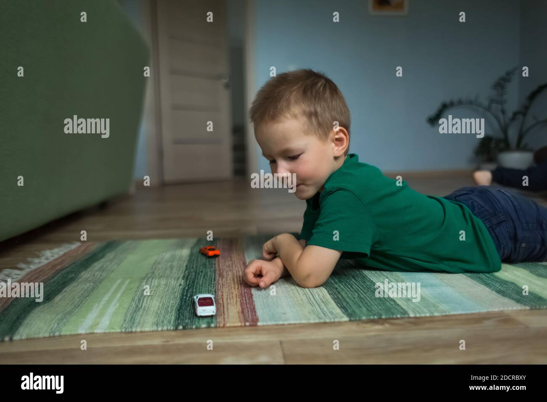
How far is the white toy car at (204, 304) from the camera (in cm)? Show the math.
Endpoints: (204, 293), (204, 316)
True span ~ 3.8 cm
Span in pixels = 316 - 293 = 23 px
Focal length ~ 450 px
Distance = focal length * true span / span in pixels = 450 * 3.8 / 23 = 74.3 cm
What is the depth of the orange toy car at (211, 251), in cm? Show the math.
Endpoints: (199, 251), (220, 251)
True span ~ 5.3 cm
Span in pixels = 220 - 199 = 21 px
Distance = focal length * true span / span in pixels = 450 * 5.3 / 21 = 113.6 cm
